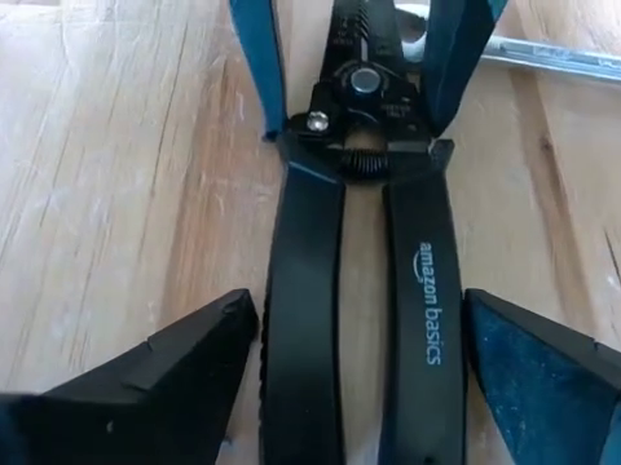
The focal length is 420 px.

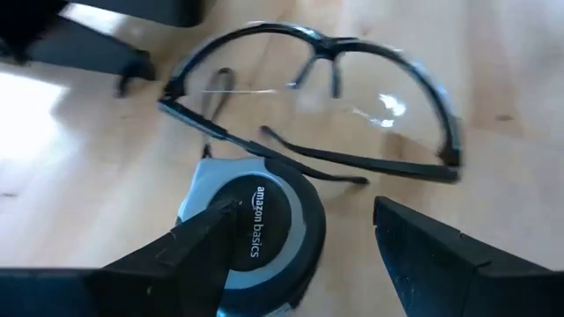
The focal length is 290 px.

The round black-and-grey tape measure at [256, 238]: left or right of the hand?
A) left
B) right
A) left
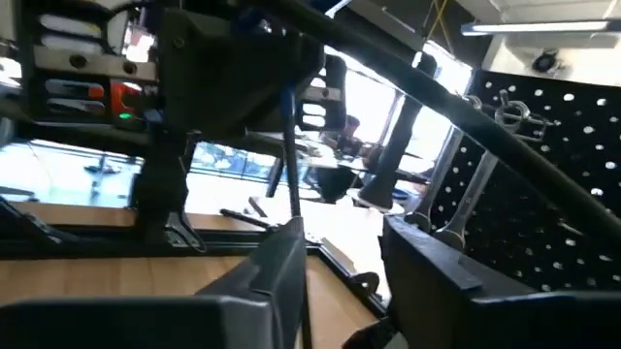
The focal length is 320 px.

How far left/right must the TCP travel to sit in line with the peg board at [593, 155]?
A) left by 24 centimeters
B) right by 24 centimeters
B) right by 24 centimeters
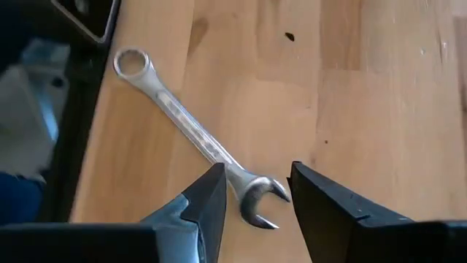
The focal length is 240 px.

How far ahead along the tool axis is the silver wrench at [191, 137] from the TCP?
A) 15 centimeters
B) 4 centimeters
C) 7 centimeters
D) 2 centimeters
B) 4 centimeters
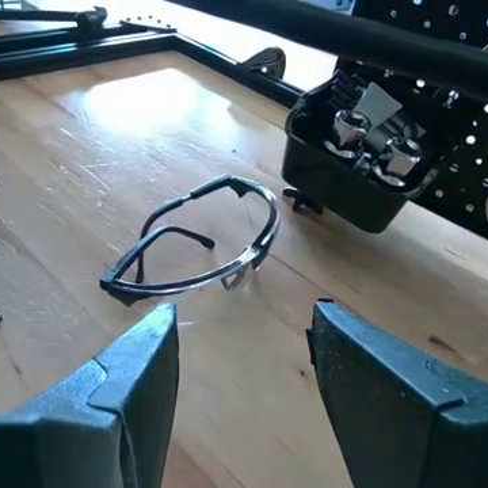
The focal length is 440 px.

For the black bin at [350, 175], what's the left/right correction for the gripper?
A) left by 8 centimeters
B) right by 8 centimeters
B) right by 8 centimeters
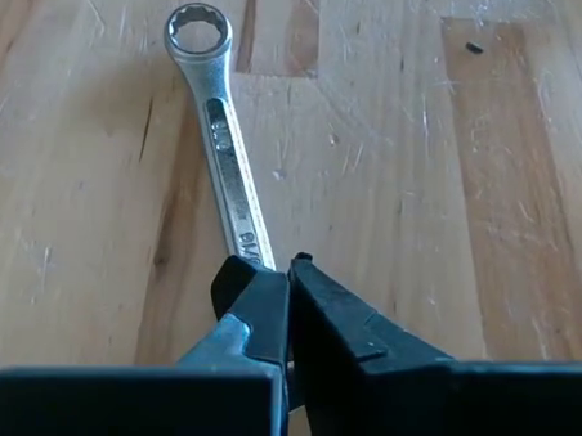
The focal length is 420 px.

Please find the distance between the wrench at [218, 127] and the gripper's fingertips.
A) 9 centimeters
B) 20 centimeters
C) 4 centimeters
C) 4 centimeters
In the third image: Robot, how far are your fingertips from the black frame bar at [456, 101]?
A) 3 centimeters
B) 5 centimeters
B) 5 centimeters
